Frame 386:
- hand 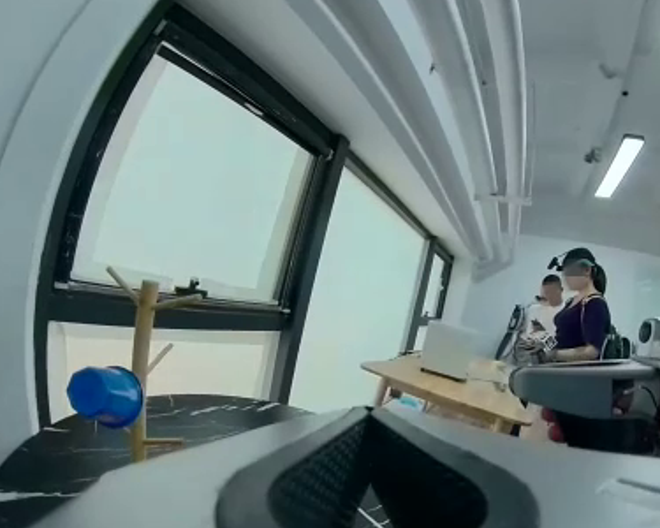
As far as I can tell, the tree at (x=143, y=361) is 292 mm from the camera.
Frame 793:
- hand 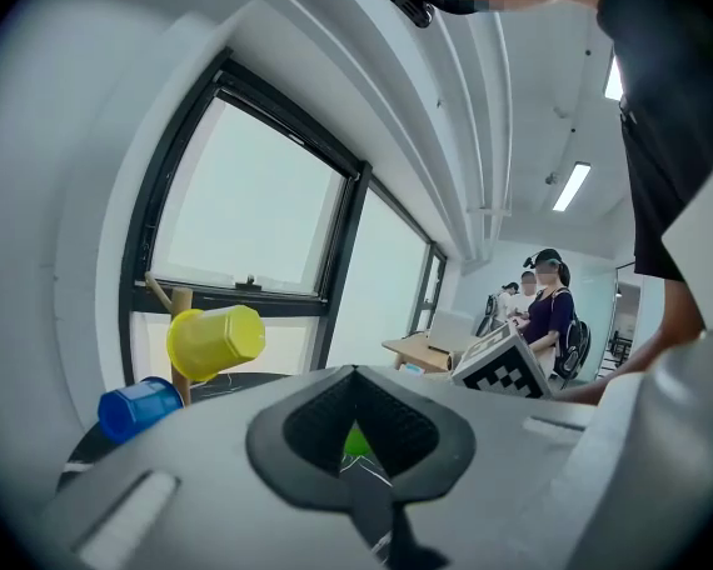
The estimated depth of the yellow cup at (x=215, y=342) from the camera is 130 mm.
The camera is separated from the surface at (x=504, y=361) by 121 mm.
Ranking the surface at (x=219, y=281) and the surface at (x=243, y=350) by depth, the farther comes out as the surface at (x=219, y=281).
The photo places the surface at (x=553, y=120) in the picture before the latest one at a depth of 2094 mm.
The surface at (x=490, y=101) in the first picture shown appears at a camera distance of 1012 mm.
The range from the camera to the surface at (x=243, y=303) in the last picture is 690 mm.
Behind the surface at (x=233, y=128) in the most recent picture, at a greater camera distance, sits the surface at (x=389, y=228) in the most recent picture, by 1034 mm.
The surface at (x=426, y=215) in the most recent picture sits 1631 mm from the camera.
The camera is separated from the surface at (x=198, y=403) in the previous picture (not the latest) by 616 mm.
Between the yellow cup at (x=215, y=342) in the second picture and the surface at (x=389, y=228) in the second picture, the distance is 1569 mm.
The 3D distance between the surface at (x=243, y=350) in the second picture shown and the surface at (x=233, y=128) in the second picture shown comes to 857 mm.
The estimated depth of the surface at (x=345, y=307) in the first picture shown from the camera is 1634 mm.
